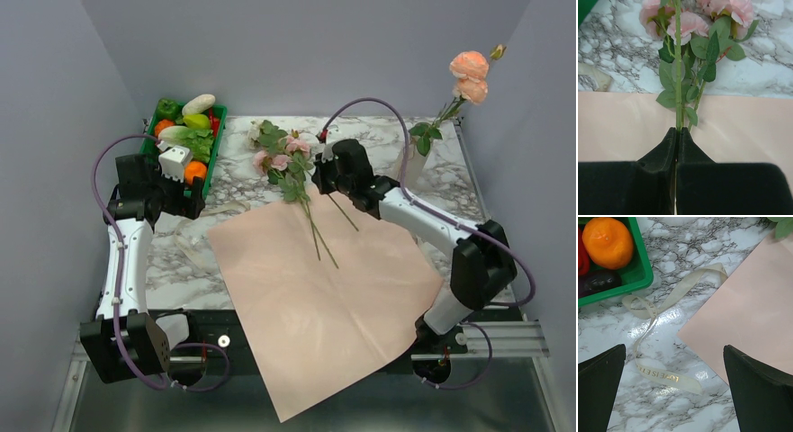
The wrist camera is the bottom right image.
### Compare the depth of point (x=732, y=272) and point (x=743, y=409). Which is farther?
point (x=732, y=272)

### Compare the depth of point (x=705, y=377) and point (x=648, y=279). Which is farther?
point (x=705, y=377)

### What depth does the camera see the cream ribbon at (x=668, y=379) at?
12.6 in

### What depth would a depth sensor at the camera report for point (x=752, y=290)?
13.3 in

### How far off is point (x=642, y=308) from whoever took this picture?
12.6 in

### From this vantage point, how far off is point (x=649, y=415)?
12.8 in

